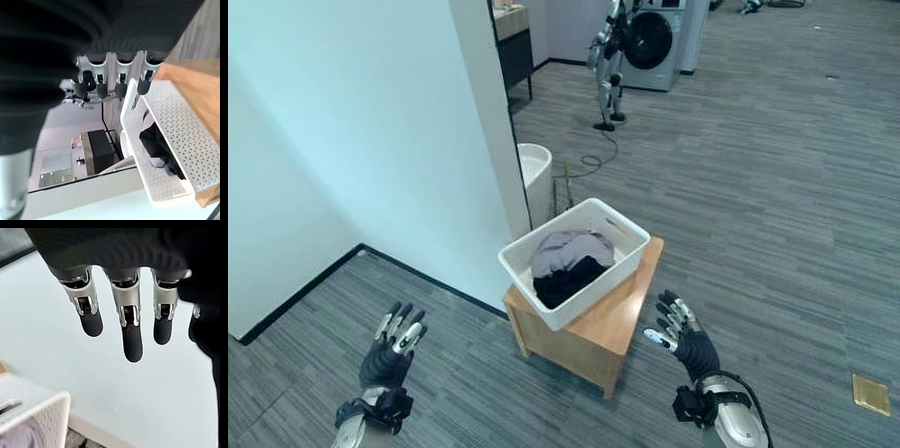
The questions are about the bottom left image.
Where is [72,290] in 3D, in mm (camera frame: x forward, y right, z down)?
(151, -20, -26)

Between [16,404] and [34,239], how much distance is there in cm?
32.4

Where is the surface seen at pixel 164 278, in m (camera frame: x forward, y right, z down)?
(0.136, 0.031, -0.034)

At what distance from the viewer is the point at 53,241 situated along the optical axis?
86mm

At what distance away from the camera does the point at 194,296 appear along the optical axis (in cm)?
6.6

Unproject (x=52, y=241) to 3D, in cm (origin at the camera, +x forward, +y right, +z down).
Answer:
(8.6, -1.7, -3.0)

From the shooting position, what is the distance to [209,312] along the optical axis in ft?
0.219

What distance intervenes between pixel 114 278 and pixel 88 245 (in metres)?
0.058

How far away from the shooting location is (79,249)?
8.5 centimetres

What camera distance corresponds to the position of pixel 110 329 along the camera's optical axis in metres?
0.544

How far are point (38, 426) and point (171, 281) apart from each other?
0.351 m

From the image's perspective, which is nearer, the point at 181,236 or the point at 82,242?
the point at 181,236

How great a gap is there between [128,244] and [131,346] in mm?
123

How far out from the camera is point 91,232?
0.251 ft

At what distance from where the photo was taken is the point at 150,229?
6.7 centimetres

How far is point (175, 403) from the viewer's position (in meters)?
0.405

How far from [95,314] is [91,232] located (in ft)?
0.320

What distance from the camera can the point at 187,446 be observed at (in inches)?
13.79

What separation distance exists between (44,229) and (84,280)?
6.0 centimetres
